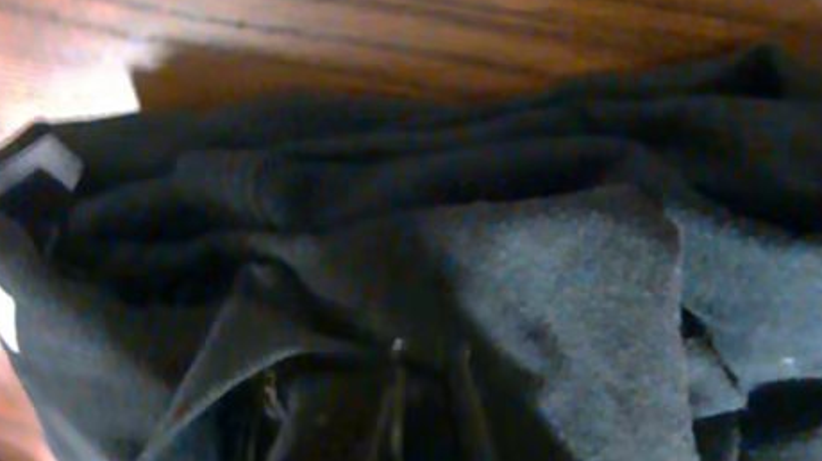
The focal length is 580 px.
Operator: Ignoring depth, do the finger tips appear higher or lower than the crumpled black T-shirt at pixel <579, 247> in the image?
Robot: Lower.
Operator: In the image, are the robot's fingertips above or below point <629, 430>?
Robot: Above.
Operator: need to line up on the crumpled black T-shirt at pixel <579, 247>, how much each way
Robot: Right: 1.0 inches and up: 0.8 inches.
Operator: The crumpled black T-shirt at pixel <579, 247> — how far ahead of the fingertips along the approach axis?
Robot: 0.3 inches.
